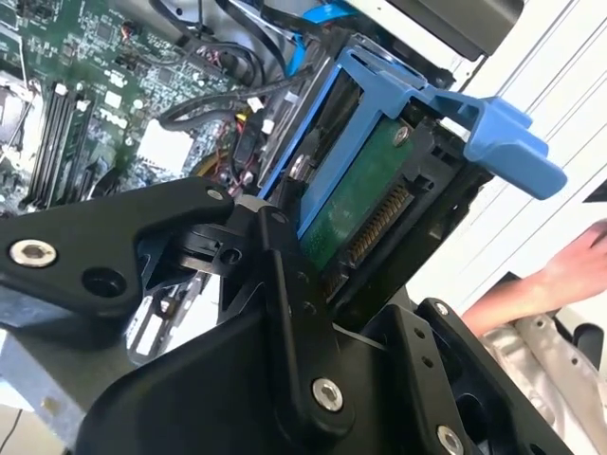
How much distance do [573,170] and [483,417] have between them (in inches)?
16.52

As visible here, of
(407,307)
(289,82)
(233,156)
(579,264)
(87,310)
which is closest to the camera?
(87,310)

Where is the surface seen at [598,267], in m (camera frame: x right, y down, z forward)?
(0.456, 0.065, 0.570)

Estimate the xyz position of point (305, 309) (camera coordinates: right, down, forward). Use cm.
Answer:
(0.1, 1.8, 8.3)

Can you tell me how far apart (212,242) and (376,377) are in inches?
2.18

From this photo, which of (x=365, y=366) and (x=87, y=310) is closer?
(x=87, y=310)

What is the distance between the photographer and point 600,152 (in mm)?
399

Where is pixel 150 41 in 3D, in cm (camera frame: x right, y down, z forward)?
(-13.6, -16.6, 33.4)

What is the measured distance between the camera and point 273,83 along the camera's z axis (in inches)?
9.52

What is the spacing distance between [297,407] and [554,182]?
71 mm

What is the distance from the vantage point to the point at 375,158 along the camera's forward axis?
113mm

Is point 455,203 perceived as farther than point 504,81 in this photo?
No

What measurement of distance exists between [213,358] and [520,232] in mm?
478

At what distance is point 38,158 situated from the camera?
1.260ft

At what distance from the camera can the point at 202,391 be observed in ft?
0.205

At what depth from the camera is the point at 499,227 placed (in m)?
0.450

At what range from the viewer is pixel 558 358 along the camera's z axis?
2.376 ft

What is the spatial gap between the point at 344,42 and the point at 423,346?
15.5 cm

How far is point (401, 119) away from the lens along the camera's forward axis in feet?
0.356

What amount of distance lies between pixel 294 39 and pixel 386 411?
0.808 ft

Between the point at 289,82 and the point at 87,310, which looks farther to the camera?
the point at 289,82

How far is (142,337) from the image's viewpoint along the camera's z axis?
423mm

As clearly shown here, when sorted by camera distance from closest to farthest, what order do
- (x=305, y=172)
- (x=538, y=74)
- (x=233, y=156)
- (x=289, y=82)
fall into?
(x=305, y=172), (x=289, y=82), (x=233, y=156), (x=538, y=74)
